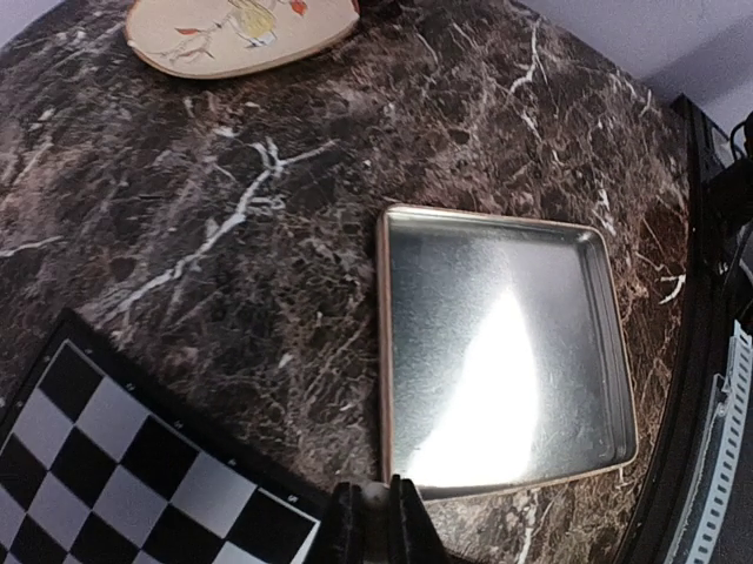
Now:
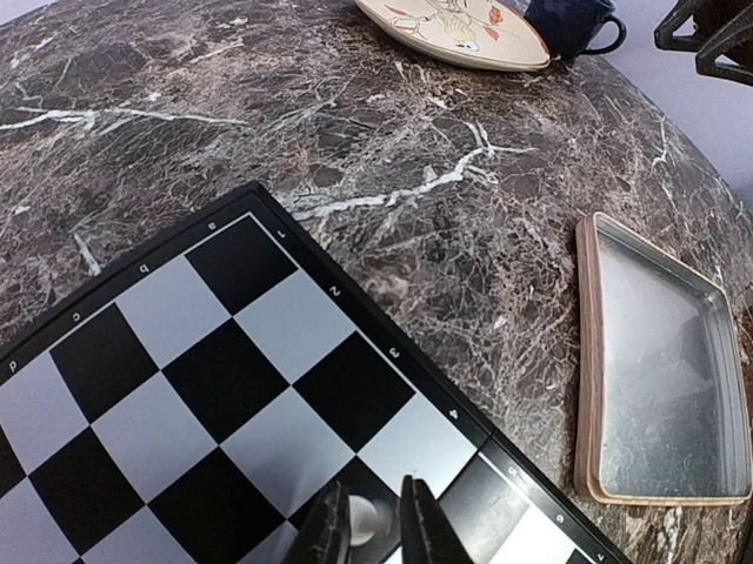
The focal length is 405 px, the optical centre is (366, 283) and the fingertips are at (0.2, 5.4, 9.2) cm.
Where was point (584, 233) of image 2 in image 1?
[378, 234]
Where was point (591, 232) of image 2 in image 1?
[382, 233]
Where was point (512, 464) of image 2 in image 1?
[292, 492]
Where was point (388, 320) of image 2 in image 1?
[174, 396]
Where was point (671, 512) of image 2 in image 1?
[523, 492]
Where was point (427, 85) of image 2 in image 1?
[215, 113]
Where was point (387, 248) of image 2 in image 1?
[178, 322]
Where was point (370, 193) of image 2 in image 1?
[158, 272]
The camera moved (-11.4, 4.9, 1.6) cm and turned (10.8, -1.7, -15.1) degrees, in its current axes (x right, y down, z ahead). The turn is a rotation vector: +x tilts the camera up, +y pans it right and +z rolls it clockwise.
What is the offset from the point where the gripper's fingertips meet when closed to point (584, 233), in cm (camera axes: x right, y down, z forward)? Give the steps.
Same point in image 1: (378, 234)
Lens distortion: too large to triangulate
Estimated depth ≈ 21.6 cm
Right of the camera ≈ 13.0 cm
Down from the camera ≈ -3.0 cm
From the fingertips = (right, down, depth) − fingertips = (13.0, -3.0, 21.6) − (0.2, 5.4, 9.2) = (12.8, -8.4, 12.4) cm
Between the fingers? no
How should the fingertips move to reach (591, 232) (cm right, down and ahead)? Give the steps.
Same point in image 1: (382, 233)
Lens distortion: too large to triangulate
Estimated depth ≈ 21.2 cm
Right of the camera ≈ 13.2 cm
Down from the camera ≈ -3.0 cm
From the fingertips = (right, down, depth) − fingertips = (13.2, -3.0, 21.2) − (0.2, 5.4, 9.2) = (13.0, -8.4, 12.0) cm
Between the fingers? no
